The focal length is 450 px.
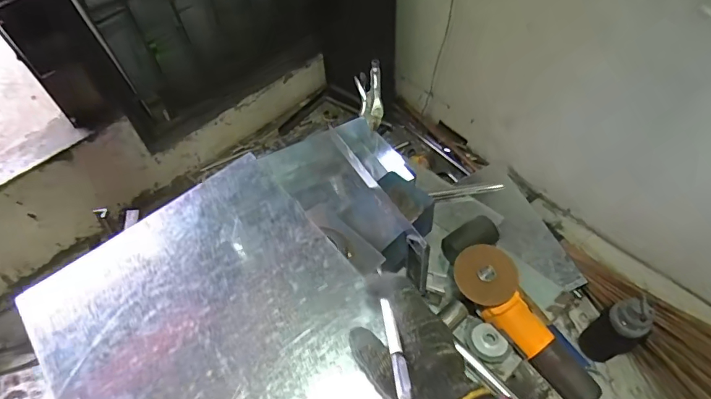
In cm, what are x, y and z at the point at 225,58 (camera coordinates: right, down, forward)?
(-45.0, -48.9, 157.4)

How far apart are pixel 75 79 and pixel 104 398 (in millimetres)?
1053

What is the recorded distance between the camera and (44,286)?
1.881 feet

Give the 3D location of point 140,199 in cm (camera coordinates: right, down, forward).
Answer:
(-75.5, -0.1, 159.1)

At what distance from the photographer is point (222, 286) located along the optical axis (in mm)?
570

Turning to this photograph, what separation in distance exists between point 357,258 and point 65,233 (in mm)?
1212

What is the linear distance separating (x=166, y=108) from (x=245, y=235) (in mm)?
1120

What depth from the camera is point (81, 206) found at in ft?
4.702

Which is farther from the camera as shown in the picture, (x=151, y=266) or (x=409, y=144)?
(x=409, y=144)

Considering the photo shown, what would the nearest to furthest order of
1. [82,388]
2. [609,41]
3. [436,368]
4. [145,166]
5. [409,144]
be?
[436,368] < [82,388] < [609,41] < [145,166] < [409,144]

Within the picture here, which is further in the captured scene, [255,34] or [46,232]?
[255,34]

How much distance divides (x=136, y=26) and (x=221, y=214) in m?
1.007

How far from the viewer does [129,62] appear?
4.536 feet

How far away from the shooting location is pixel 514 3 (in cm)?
118.5

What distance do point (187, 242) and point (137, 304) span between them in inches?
3.78

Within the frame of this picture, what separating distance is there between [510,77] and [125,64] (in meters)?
1.168

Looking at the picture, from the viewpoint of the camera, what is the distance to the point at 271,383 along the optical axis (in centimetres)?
50.6

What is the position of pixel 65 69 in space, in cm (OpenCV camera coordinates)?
(-78.3, -35.2, 122.4)

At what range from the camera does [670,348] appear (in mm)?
1140

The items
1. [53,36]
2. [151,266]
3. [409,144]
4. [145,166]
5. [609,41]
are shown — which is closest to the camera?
[151,266]

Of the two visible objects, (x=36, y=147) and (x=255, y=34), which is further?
(x=255, y=34)

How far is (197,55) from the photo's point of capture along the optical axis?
59.08 inches

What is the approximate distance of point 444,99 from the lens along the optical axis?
161.2 cm
